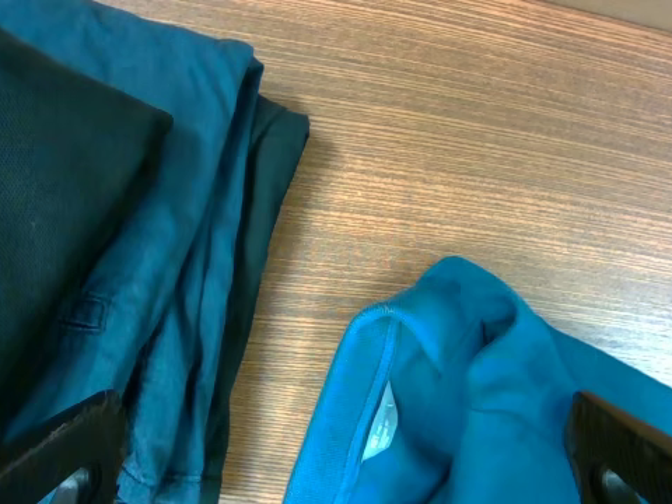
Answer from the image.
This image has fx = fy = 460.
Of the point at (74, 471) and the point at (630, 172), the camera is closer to the point at (74, 471).
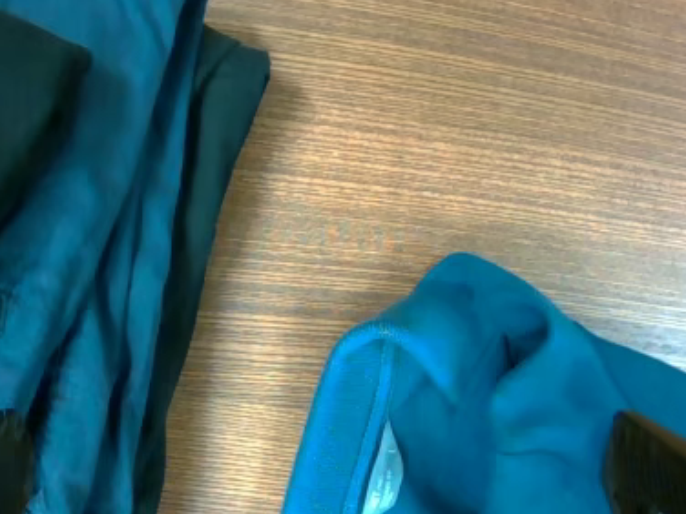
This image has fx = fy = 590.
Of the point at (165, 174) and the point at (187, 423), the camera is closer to the point at (165, 174).
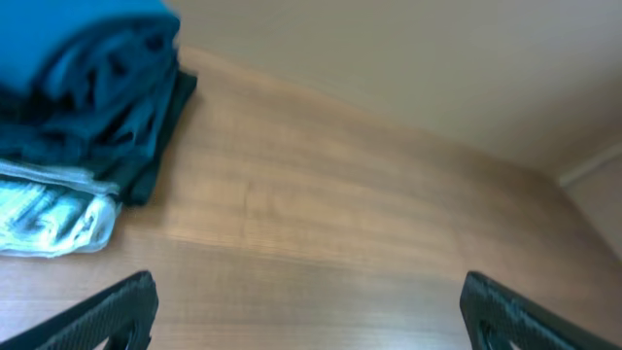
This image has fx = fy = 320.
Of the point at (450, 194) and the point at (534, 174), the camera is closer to the point at (450, 194).
